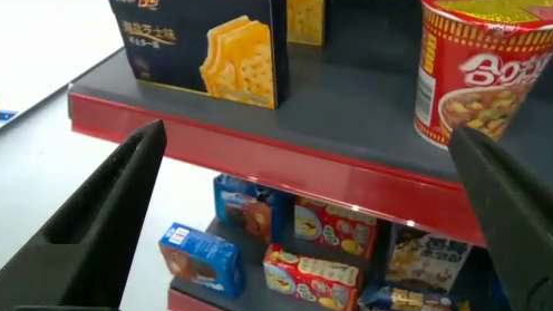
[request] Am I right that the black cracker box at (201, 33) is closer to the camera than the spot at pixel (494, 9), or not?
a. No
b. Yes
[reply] a.
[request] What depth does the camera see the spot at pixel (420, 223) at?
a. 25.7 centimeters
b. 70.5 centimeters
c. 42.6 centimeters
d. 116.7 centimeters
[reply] a.
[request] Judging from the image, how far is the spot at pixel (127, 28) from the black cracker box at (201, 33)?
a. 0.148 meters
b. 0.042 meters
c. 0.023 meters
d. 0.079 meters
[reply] d.
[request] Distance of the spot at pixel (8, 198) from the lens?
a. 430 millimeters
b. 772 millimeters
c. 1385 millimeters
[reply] c.
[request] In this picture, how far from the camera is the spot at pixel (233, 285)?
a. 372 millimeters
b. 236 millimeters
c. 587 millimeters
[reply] c.
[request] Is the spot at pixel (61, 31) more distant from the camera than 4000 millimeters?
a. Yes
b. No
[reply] b.
